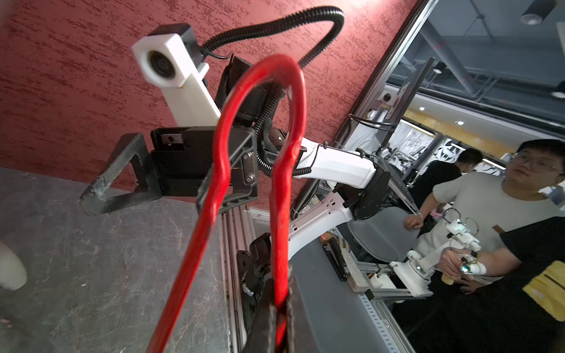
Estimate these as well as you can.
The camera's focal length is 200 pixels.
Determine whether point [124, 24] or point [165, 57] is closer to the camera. Point [165, 57].
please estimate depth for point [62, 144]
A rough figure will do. 52 cm.
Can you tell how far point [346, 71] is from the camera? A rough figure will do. 64 cm.
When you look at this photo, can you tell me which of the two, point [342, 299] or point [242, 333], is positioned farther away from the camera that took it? Point [342, 299].
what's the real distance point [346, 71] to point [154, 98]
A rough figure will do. 57 cm.
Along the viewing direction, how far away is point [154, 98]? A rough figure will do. 52 cm.
